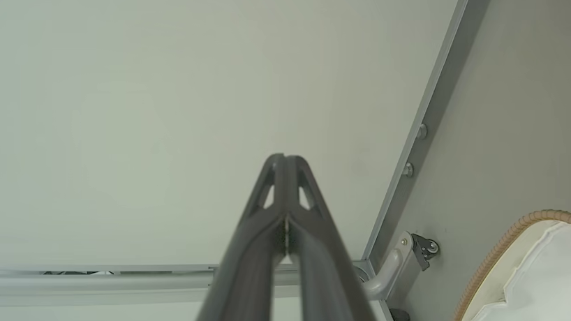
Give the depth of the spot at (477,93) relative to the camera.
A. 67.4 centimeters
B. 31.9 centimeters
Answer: A.
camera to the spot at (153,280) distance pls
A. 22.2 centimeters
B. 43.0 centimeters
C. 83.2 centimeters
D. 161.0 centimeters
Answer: C.
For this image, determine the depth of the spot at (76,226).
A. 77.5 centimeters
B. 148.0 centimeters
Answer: A.
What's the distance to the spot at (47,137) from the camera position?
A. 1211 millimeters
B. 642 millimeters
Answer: B.
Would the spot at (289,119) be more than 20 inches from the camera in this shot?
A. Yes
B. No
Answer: A.
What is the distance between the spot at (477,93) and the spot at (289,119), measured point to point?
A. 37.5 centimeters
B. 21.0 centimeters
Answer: A.
